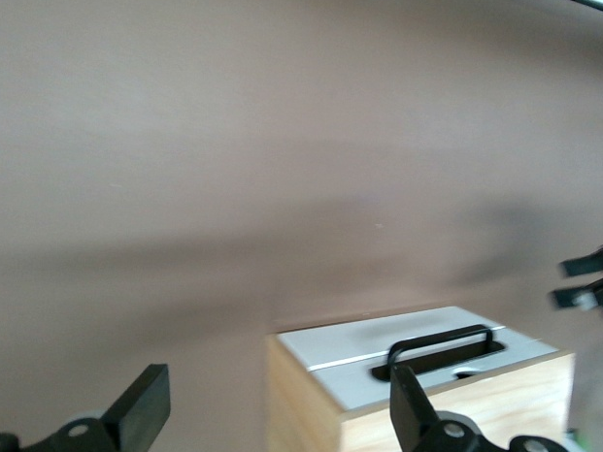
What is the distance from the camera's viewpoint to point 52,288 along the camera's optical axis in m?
0.396

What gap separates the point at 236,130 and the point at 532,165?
57.4 cm

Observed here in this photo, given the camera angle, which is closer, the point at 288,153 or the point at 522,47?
the point at 288,153

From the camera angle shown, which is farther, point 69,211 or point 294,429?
point 294,429

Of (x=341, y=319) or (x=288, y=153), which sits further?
(x=341, y=319)

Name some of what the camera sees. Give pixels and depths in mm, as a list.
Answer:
- panel (380, 344): 482 mm

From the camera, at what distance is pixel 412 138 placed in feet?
1.892

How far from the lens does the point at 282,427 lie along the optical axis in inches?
18.72

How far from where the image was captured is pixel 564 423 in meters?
0.484

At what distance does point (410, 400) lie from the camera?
120 millimetres

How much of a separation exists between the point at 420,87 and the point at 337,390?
1.468 ft

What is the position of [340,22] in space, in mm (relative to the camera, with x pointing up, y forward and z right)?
(270, 500, 52)

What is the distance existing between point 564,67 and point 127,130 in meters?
0.777

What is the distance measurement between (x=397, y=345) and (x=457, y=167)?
1.094 ft

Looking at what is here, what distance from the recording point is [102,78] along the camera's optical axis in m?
0.392

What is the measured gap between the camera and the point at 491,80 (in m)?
0.632

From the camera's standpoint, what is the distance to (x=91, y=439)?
0.325ft

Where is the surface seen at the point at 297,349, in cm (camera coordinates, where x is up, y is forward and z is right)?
(-15.5, 46.9, -0.5)
